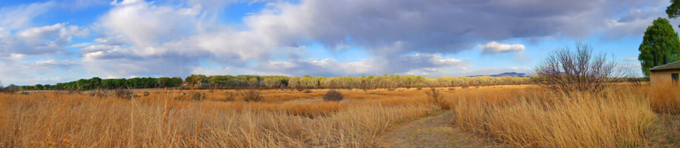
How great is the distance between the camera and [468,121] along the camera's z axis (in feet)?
24.0

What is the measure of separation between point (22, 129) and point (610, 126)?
9.24 m

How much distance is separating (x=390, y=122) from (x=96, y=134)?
19.6 ft

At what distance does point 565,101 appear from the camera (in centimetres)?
632

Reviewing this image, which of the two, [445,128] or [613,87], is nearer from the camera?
[445,128]

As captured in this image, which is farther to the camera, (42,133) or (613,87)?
(613,87)

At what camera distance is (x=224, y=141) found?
512 cm

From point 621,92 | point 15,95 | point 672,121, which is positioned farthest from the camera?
point 15,95

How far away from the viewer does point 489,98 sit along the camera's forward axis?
13.8 m

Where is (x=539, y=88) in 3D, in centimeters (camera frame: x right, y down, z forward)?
(735, 53, 1115)

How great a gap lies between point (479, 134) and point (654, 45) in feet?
103

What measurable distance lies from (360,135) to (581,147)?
3.49 m

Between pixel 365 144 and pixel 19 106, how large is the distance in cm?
892

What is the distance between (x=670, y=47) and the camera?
2536 cm

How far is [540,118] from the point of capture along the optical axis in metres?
5.38

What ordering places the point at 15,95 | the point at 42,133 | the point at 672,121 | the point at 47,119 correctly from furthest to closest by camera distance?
the point at 15,95
the point at 672,121
the point at 47,119
the point at 42,133

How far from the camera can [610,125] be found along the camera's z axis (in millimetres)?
5289

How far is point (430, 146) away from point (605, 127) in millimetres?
2763

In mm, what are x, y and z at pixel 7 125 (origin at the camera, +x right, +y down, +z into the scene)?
(-4786, 738, 4352)

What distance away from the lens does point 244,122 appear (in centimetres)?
680

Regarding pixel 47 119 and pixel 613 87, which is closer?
pixel 47 119

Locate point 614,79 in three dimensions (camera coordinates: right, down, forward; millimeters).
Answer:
(9402, 200, 10367)

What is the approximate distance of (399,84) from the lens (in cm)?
7938
